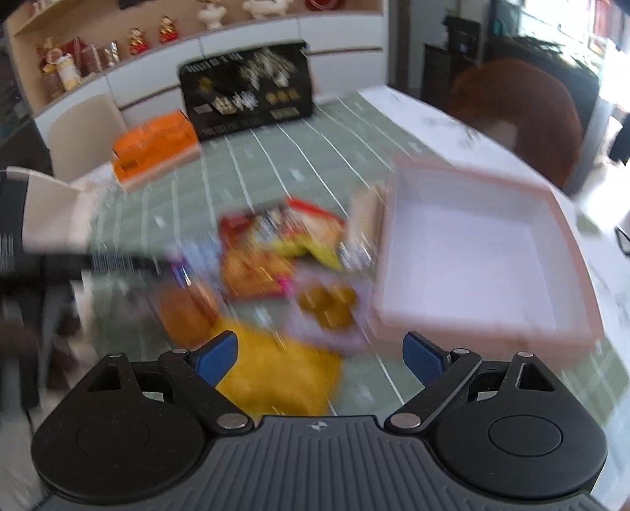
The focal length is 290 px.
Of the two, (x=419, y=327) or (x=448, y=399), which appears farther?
(x=419, y=327)

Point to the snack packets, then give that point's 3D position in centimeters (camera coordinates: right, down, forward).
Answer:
(275, 256), at (-4.1, -0.9, 27.6)

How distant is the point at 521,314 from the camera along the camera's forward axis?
0.761 feet

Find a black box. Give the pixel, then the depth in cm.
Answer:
(246, 89), 44.1 cm

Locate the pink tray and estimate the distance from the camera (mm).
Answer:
(472, 255), 279 mm

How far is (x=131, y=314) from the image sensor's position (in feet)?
0.845

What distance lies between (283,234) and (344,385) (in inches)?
5.92

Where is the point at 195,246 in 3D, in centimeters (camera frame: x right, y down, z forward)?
(-13.6, -2.1, 30.4)

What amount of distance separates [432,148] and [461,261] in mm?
235

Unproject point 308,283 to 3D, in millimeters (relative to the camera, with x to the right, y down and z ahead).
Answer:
(-9, 15, 260)

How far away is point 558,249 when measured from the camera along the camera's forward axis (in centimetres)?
23.1

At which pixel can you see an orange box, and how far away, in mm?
[156, 144], 391 mm

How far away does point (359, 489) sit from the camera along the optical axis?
3.8 cm

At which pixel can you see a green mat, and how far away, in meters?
(315,129), 0.470 meters

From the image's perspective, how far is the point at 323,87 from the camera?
1.178 metres

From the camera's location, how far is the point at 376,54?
1.113m

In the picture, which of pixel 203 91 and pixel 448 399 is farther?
pixel 203 91

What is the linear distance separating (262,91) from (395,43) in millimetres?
2916

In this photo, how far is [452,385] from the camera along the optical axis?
0.068 meters

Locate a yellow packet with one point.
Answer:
(283, 373)

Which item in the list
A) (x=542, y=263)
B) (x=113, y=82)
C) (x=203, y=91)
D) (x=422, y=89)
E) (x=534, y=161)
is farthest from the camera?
(x=422, y=89)

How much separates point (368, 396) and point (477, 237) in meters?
0.212

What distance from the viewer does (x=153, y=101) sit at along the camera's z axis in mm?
934
